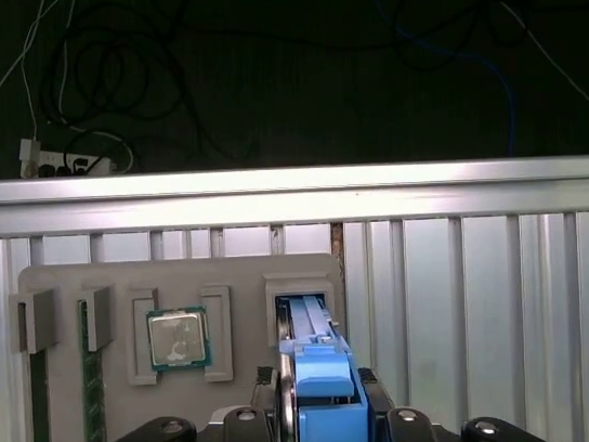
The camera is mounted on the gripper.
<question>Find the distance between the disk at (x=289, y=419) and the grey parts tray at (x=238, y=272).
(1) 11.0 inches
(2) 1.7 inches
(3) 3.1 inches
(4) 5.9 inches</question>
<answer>4</answer>
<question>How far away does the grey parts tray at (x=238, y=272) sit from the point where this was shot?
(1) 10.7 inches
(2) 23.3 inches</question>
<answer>1</answer>
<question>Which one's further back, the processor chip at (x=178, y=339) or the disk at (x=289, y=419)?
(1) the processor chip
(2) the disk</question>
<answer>1</answer>
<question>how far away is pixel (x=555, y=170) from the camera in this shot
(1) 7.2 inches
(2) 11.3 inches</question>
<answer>2</answer>
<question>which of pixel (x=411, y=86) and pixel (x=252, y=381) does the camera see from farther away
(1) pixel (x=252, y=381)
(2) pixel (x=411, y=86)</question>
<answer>2</answer>
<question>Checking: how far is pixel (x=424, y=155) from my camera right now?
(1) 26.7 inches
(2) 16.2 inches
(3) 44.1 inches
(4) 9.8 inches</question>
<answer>3</answer>
